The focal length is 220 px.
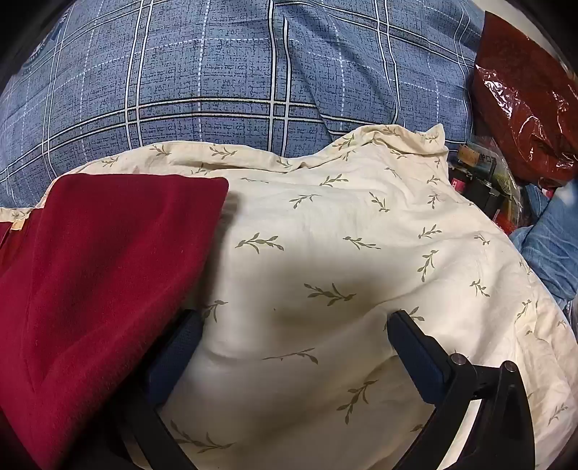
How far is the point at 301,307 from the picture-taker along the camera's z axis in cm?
10.9

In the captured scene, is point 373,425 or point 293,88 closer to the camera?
point 373,425

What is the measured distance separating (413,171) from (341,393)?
22.1 centimetres

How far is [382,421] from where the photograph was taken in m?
0.072

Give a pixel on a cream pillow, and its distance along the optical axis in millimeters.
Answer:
[361, 253], 138 millimeters

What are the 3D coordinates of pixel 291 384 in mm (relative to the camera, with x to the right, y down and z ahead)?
(-1, 59, 82)

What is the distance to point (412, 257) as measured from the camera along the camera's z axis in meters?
0.133

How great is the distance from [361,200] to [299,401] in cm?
14.4

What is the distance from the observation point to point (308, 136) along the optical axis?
0.663 feet

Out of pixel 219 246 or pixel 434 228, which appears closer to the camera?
pixel 219 246

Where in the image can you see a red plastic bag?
(520, 97)

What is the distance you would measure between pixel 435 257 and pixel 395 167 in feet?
0.379

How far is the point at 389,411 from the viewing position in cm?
7.5

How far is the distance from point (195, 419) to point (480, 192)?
344 mm

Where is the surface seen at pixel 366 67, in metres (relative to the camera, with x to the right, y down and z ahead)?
(0.075, -0.185, 0.164)

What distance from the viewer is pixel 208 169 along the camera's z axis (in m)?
0.194

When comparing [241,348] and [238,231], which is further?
[238,231]

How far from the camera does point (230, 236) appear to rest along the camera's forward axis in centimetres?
12.8

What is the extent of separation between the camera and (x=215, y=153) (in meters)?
0.189
